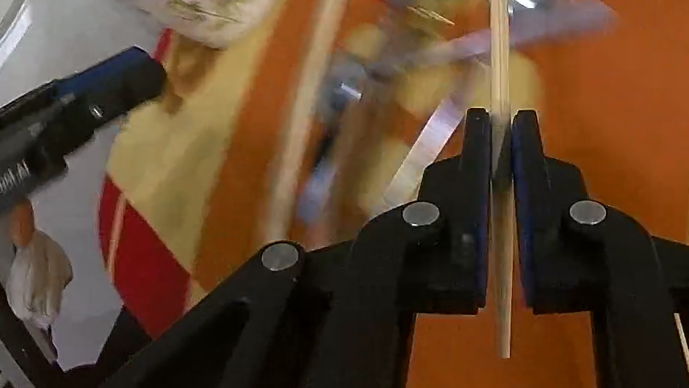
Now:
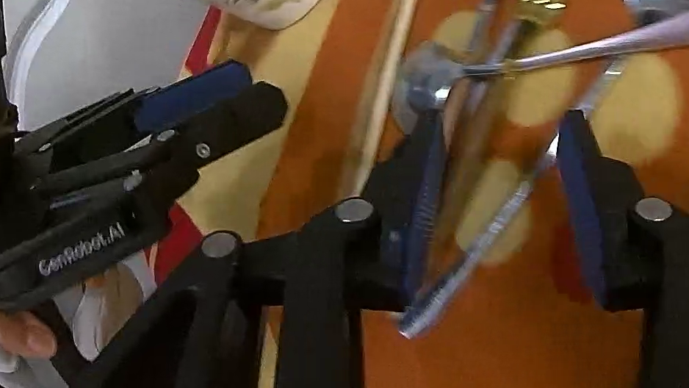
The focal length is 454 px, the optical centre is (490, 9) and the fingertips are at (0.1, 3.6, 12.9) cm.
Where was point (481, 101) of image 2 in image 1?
[381, 95]
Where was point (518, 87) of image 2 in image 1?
[411, 84]
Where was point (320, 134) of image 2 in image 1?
[255, 134]
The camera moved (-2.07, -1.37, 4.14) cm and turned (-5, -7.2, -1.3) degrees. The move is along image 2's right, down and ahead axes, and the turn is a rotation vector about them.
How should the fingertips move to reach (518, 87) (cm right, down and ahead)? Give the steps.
In image 1: (411, 84)
Lens distortion: small
Corrected for the turn = (411, 84) rotated by (5, 7.2, 1.3) degrees = (468, 42)
Disparity in x = 468 - 518 = -50 px
Pixels from centre = 468 - 490 = -22 px
Depth = (focal length × move right - pixels from centre × move ahead) / disparity = (454 × (-2.07) - (-22) × 4.14) / (-50) = (-939.78 - (-91.08)) / (-50) = -848.7 / (-50) = 17.0 cm
Right of the camera = (x - centre x) × depth / focal length = (518 - 490) × 17.0 / 454 = 1.0 cm
Down from the camera = (y - centre y) × depth / focal length = (87 - 9) × 17.0 / 454 = 2.9 cm
Offset = (right, down, depth) - fingertips = (1.0, 2.9, 17.0) - (0.1, 3.6, 12.9) = (0.9, -0.7, 4.1) cm
Between the fingers? no
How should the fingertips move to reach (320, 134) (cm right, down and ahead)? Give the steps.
In image 1: (255, 134)
Lens distortion: too large to triangulate
Estimated depth ≈ 21.2 cm
Right of the camera ≈ -8.6 cm
Down from the camera ≈ 6.3 cm
Offset = (right, down, depth) - fingertips = (-8.6, 6.3, 21.2) - (0.1, 3.6, 12.9) = (-8.7, 2.7, 8.3) cm
Between the fingers? no
